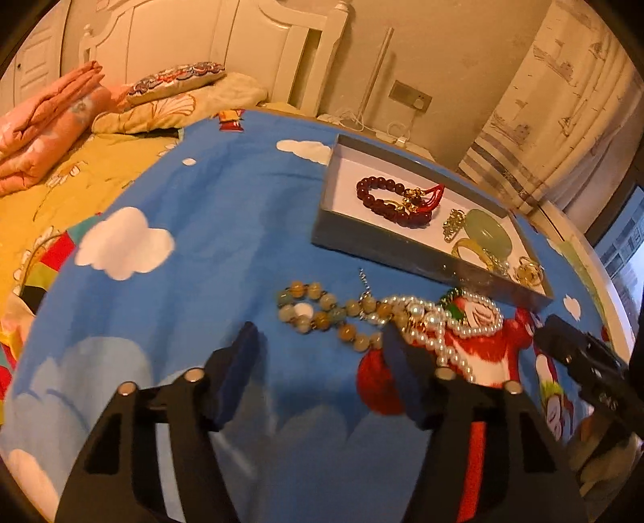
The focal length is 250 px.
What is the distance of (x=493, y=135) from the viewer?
624 millimetres

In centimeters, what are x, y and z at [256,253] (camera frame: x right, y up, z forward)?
(-4.3, 0.8, 16.3)

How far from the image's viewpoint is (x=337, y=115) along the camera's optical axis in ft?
3.019

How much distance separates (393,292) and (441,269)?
46 mm

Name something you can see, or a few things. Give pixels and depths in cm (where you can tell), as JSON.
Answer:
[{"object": "red bead bracelet", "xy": [387, 199]}, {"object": "grey tray", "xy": [382, 246], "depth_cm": 17.3}, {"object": "stone bead bracelet", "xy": [318, 310]}, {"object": "pearl necklace", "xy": [451, 322]}]

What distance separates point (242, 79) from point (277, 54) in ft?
0.597

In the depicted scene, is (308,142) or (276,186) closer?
(276,186)

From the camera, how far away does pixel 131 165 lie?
437 millimetres

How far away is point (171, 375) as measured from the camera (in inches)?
3.91

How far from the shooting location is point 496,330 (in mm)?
171

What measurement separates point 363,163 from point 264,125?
5.78 inches

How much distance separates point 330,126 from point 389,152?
126 mm

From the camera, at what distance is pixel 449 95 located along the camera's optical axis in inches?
30.14

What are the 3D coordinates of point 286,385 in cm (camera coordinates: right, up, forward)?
(-1.7, -6.2, 11.5)

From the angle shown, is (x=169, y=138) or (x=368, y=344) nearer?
(x=368, y=344)

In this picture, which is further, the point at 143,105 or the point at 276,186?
the point at 143,105

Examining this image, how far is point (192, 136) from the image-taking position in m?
0.247

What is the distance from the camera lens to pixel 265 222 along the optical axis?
0.183 metres
